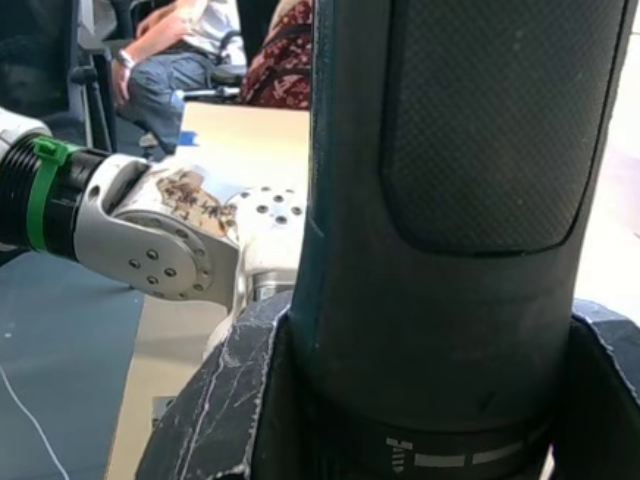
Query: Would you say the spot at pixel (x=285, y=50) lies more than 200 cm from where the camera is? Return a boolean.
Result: false
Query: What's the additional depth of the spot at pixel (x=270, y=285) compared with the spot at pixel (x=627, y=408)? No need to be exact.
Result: 16 cm
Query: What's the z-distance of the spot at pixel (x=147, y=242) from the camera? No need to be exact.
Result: 26 cm
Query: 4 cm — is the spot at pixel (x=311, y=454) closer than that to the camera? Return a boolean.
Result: false
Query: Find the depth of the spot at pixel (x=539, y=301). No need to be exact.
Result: 6 cm
